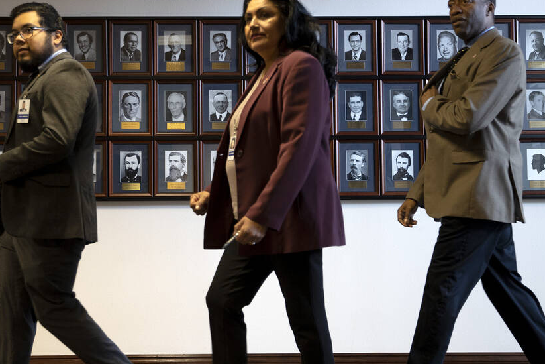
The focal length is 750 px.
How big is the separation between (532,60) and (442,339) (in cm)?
199

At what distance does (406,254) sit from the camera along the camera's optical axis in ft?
13.9

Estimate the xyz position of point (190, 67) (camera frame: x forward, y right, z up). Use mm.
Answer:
(4145, -458, 635)

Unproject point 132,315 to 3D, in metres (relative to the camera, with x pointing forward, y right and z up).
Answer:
(4.09, -0.78, -0.74)

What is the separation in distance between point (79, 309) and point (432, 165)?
1572 millimetres

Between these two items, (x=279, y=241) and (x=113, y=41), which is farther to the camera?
(x=113, y=41)

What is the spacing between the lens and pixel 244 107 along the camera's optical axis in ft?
8.52

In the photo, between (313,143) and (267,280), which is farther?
(267,280)

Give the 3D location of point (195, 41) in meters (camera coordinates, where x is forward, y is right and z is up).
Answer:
(4.14, -0.43, 0.78)

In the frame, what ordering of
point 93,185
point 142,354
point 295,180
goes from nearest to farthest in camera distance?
1. point 295,180
2. point 93,185
3. point 142,354

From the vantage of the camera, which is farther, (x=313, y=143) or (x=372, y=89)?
(x=372, y=89)

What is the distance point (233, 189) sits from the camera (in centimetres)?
258

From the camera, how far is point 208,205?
104 inches

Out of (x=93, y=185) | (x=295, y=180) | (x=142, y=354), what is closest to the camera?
(x=295, y=180)

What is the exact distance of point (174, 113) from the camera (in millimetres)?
4125

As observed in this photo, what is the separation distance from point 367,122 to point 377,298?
98cm

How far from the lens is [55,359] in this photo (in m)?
4.00

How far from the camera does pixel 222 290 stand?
2.61m

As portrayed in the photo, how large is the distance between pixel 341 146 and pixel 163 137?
0.99 m

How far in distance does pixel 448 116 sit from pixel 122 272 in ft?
6.66

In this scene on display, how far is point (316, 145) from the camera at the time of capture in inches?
96.8

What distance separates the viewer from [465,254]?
3.03m

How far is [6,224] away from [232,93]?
173 cm
